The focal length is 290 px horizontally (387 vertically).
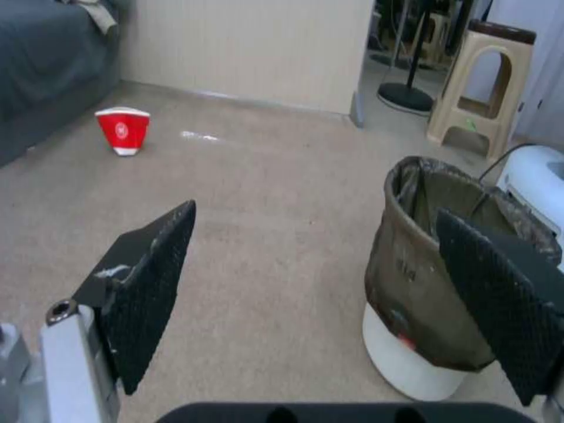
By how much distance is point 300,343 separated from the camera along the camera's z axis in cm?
56.1

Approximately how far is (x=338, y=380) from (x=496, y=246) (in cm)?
47.9

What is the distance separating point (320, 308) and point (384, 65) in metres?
2.672

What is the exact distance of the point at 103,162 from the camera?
892mm

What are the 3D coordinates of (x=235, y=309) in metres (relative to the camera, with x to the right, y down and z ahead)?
(-0.096, 0.144, 0.591)

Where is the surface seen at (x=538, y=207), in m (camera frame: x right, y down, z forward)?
(0.656, -0.017, 0.735)

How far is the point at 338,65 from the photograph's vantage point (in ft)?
4.812

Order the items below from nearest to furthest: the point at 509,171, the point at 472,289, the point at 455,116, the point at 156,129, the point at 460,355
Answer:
1. the point at 472,289
2. the point at 460,355
3. the point at 509,171
4. the point at 156,129
5. the point at 455,116

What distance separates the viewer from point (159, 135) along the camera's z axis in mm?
1074

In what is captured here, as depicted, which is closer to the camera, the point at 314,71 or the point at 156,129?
the point at 156,129

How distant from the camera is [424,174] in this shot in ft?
1.832

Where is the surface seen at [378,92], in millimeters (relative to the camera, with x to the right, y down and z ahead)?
(664, -640, 1994)

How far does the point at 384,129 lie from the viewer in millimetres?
1520

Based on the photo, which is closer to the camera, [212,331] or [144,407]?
[144,407]

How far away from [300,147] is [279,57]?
0.451 metres

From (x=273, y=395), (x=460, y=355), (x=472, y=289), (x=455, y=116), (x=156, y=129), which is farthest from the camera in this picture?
(x=455, y=116)

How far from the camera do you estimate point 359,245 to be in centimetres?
80.9

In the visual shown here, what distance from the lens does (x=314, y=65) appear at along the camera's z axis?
1458 millimetres

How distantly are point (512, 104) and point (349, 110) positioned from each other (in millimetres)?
749

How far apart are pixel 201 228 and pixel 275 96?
91.3 cm

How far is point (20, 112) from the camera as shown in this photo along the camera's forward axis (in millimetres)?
794

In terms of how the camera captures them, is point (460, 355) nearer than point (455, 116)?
Yes

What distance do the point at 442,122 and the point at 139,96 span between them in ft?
4.851
